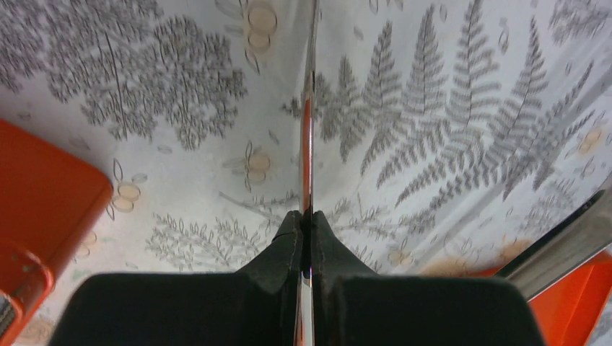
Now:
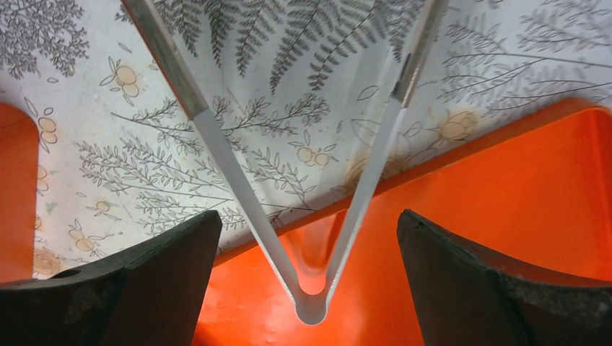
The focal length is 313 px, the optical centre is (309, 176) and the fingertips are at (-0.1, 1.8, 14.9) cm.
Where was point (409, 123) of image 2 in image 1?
[486, 242]
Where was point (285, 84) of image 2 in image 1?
[410, 200]
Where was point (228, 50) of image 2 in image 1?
[378, 163]
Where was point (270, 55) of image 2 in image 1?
[412, 175]
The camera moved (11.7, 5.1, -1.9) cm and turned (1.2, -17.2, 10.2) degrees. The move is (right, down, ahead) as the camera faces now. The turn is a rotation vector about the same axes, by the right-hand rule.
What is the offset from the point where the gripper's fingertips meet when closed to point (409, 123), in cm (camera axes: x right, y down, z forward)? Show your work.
In image 1: (486, 242)
Lens distortion: small
Corrected for the turn = (486, 242) rotated by (-1.2, 17.2, -10.2) degrees = (656, 217)
Disparity in x = 656 - 409 = 247 px
Pixels from centre = 656 - 309 = 347 px
Depth = (focal length · move right - pixels from centre · move ahead) / disparity = (313 · 11.7 - 347 · (-1.9)) / 247 = (3662.1 - (-659.3)) / 247 = 4321.4 / 247 = 17.5 cm
Right of the camera = (x - centre x) · depth / focal length = (409 - 309) · 17.5 / 313 = 5.6 cm
Down from the camera = (y - centre y) · depth / focal length = (123 - 176) · 17.5 / 313 = -3.0 cm
Offset = (right, down, depth) - fingertips = (5.6, -3.0, 17.5) - (-0.1, 1.8, 14.9) = (5.7, -4.8, 2.6) cm
Between the fingers? no
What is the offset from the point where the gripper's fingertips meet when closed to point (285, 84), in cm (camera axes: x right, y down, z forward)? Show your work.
In image 1: (410, 200)
Lens distortion: small
Corrected for the turn = (410, 200) rotated by (-1.2, 17.2, -10.2) degrees = (533, 180)
Disparity in x = 533 - 285 = 248 px
Pixels from centre = 533 - 309 = 224 px
Depth = (focal length · move right - pixels from centre · move ahead) / disparity = (313 · 11.7 - 224 · (-1.9)) / 248 = (3662.1 - (-425.6)) / 248 = 4087.7 / 248 = 16.5 cm
Right of the camera = (x - centre x) · depth / focal length = (285 - 309) · 16.5 / 313 = -1.3 cm
Down from the camera = (y - centre y) · depth / focal length = (84 - 176) · 16.5 / 313 = -4.8 cm
Offset = (right, down, depth) - fingertips = (-1.3, -4.8, 16.5) - (-0.1, 1.8, 14.9) = (-1.2, -6.6, 1.6) cm
Between the fingers? no
